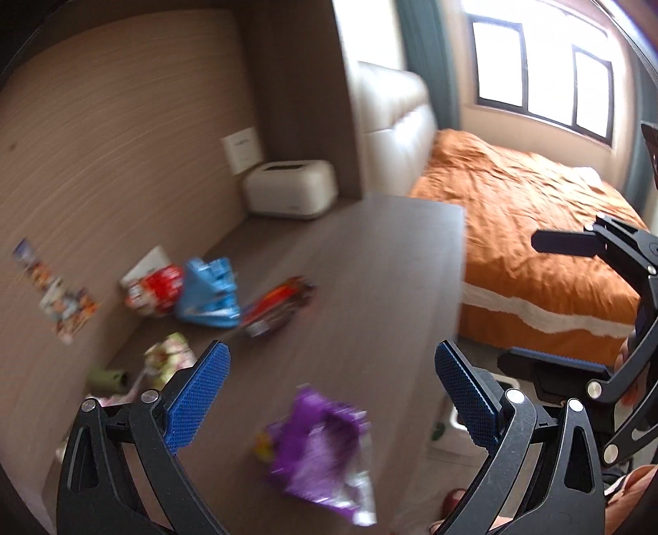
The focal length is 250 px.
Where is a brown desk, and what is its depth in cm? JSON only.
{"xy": [370, 263], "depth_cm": 36.0}
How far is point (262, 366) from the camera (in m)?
0.261
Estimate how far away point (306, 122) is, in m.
0.433
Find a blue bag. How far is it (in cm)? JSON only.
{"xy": [209, 294], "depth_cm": 28.6}
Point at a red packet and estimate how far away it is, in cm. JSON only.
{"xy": [154, 288], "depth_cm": 30.1}
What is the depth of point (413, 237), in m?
0.391
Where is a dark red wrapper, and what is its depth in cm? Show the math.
Position in the image: (277, 304)
Edges: (244, 330), (311, 284)
Apparent span = √((311 - 244)² + (330 - 284)²) = 81 px
True span ≈ 8.9 cm
Distance = focal length · true span / apparent span = 250 · 8.9 / 81 = 27.5 cm
